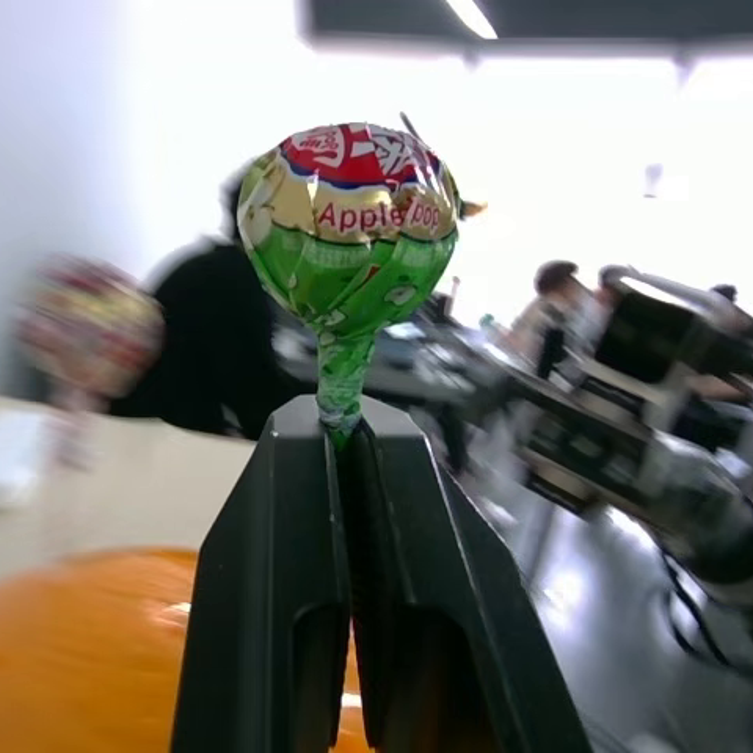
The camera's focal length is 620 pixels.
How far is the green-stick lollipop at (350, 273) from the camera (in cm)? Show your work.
Real size ≈ 2.5 cm
Edges: (281, 305), (456, 225)
Size in pixels = √((456 - 281)² + (305 - 225)²) = 192 px
Depth = focal length · real size / size in pixels = 620 · 2.5 / 192 = 8.1 cm
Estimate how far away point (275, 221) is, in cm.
7.8
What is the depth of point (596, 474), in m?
0.289
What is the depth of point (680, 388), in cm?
27.5
